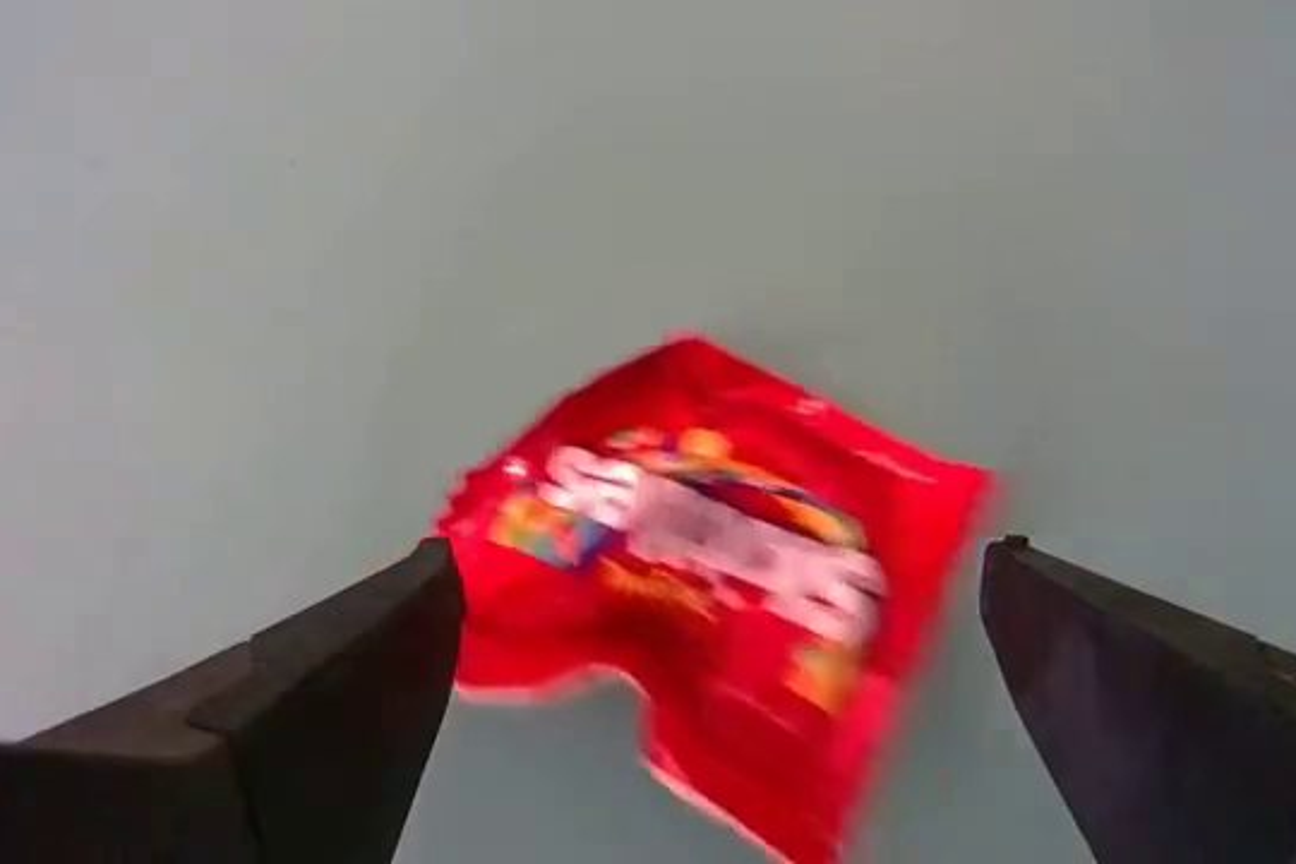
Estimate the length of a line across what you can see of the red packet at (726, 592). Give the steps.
True size: about 7.7 cm
Opposite edges: (471, 473), (908, 678)
Size in pixels = sqrt((908 - 471)^2 + (678 - 473)^2) = 483 px
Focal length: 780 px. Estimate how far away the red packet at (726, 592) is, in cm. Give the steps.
Depth = focal length * true size / size in pixels = 780 * 7.7 / 483 = 12.4 cm
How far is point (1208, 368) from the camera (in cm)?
14.9
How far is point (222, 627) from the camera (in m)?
0.145
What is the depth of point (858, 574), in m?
0.123
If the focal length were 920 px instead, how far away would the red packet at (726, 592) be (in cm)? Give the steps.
Depth = focal length * true size / size in pixels = 920 * 7.7 / 483 = 14.7 cm
